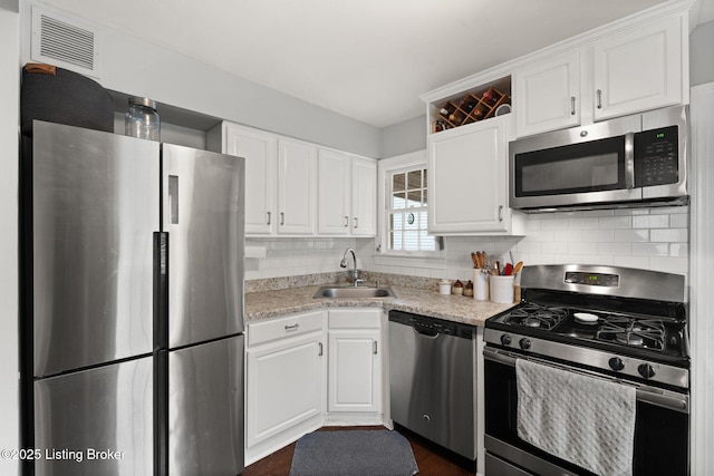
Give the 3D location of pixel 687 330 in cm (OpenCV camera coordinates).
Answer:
(173, 49, 181)

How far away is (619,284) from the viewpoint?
200 cm

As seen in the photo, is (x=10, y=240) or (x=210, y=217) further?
(x=210, y=217)

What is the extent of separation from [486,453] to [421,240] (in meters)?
1.77

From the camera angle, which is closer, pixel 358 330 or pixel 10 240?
pixel 10 240

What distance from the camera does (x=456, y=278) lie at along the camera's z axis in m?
2.92

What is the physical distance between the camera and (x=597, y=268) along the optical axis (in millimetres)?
2107

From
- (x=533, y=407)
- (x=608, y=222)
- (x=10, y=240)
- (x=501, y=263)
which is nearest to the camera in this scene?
(x=10, y=240)

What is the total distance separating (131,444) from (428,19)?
248cm

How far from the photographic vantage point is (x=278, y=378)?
224 cm

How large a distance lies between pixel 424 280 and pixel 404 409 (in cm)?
113

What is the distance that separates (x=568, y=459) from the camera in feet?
5.19

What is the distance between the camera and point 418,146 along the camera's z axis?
3.16 meters

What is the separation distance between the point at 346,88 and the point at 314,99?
0.34m

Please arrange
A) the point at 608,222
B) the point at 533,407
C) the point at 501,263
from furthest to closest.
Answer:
the point at 501,263 > the point at 608,222 > the point at 533,407

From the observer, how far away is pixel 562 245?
2291 millimetres

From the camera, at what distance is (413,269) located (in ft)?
10.6

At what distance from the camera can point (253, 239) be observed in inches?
114

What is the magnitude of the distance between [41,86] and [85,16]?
52 centimetres

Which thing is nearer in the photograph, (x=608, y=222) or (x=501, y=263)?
(x=608, y=222)

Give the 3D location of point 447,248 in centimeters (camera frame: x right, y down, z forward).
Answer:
(79, 9, 299)

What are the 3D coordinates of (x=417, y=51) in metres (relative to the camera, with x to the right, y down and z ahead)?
(0.37, -1.12, 2.09)

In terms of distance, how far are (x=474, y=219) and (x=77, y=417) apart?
7.75 ft
